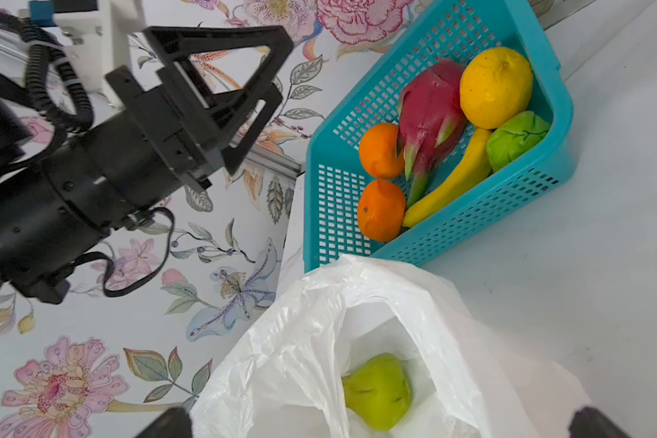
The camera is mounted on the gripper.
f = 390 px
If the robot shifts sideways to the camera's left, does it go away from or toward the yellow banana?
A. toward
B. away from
B
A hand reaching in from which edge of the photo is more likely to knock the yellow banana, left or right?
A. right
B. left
A
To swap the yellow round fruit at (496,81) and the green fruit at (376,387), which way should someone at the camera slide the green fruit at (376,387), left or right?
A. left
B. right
B
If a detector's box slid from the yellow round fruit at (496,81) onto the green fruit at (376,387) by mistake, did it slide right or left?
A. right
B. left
B
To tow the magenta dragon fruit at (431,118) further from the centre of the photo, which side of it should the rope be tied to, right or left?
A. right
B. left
A
